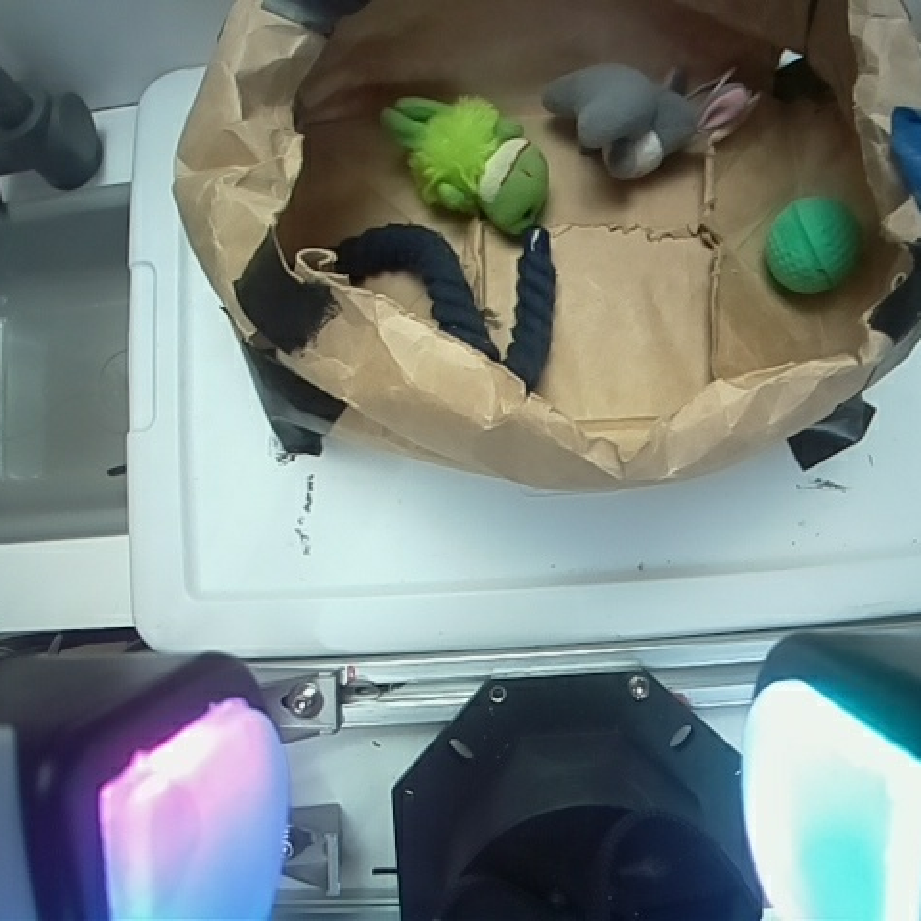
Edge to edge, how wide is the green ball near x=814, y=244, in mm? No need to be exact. About 38mm.
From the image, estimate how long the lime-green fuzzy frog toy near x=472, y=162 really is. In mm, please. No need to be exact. About 77mm.
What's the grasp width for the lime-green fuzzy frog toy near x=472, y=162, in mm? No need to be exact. About 49mm.
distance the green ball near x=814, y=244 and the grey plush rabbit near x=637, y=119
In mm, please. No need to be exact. About 91mm.
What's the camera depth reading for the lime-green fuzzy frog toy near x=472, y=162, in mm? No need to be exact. About 267mm.
